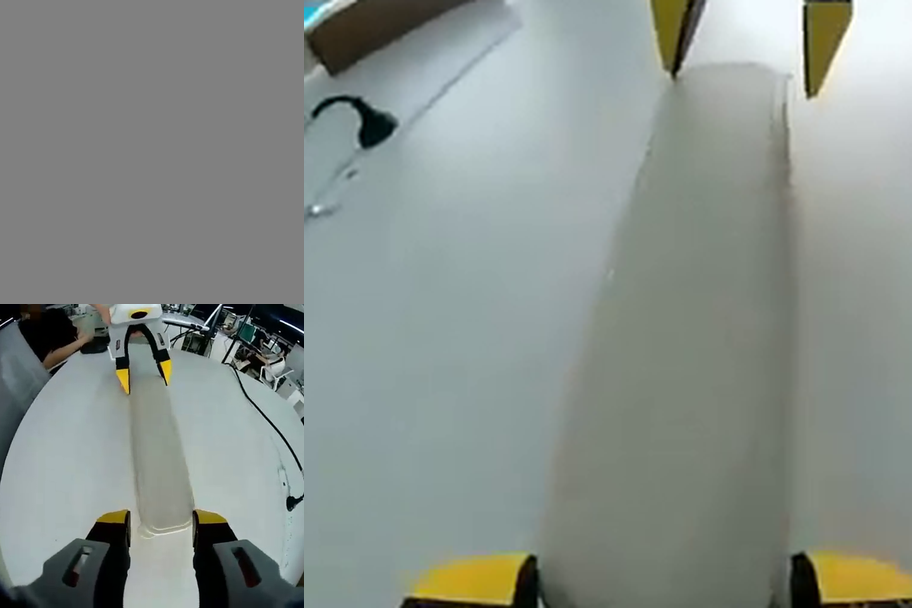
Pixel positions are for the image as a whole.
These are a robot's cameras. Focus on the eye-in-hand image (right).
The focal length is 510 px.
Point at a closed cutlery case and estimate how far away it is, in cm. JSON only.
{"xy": [684, 380], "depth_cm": 12.7}
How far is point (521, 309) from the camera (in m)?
0.200
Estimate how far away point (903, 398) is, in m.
0.148
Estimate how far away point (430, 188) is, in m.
0.274
